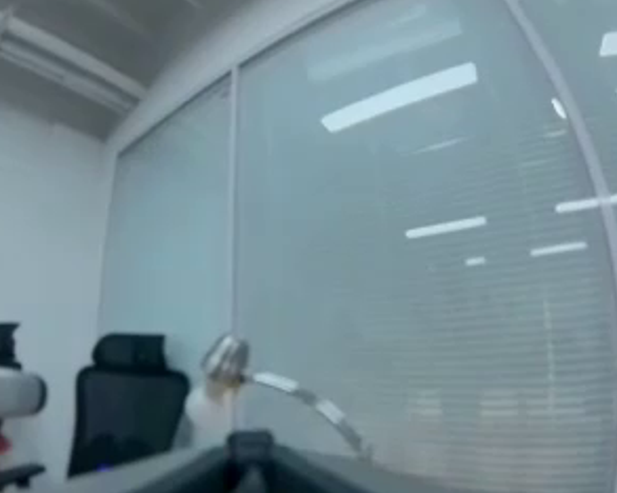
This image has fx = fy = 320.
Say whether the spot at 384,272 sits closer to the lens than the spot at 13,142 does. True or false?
true
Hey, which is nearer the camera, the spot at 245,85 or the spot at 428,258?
spot at 428,258
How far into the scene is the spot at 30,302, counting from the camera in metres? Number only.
1.36
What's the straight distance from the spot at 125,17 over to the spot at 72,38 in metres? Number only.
0.44
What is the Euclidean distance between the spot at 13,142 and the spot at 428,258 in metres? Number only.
2.40
